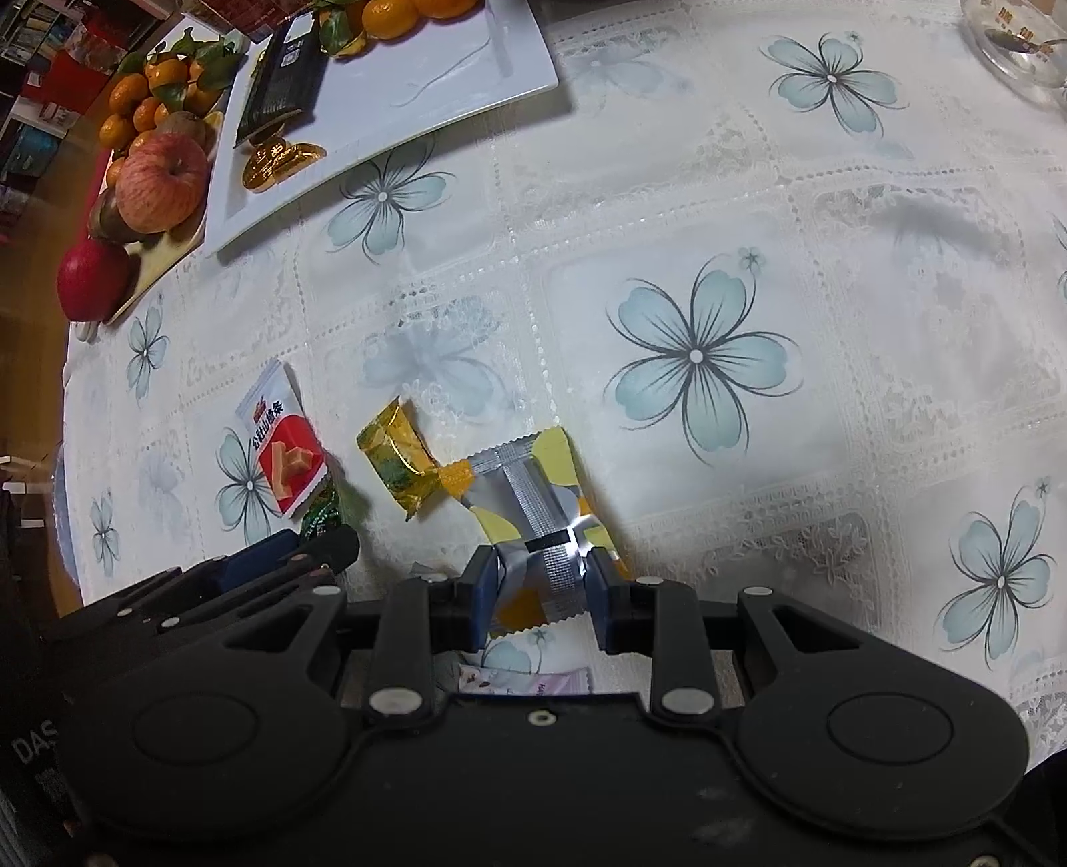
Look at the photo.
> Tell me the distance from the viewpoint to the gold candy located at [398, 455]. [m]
0.207 m
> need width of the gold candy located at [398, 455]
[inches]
1.0 in
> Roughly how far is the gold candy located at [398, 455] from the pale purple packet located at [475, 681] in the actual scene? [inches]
4.3 in
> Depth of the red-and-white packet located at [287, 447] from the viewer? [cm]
23.3 cm
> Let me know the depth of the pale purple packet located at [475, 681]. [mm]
210 mm
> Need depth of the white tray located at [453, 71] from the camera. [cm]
23.0 cm
